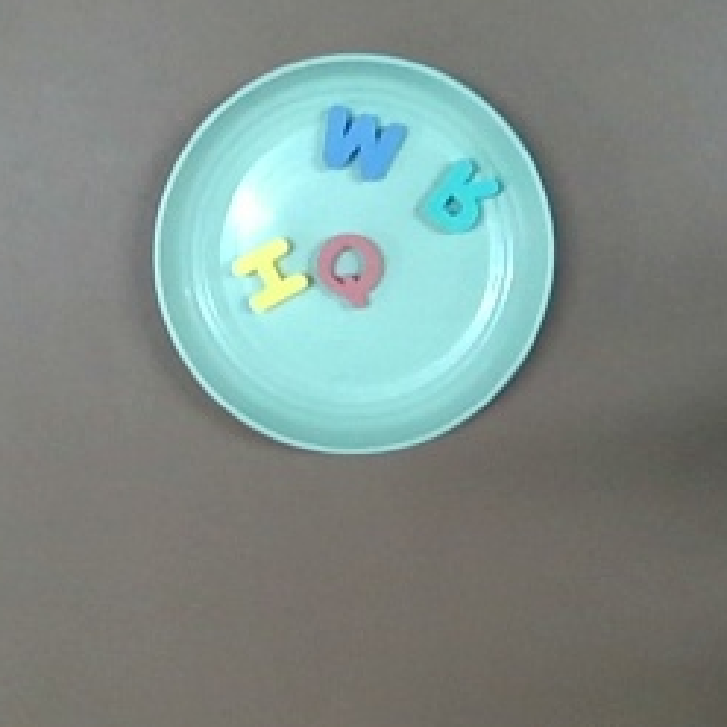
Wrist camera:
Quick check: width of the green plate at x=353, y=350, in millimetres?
198 millimetres
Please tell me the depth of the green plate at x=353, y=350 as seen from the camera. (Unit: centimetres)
59.3 centimetres
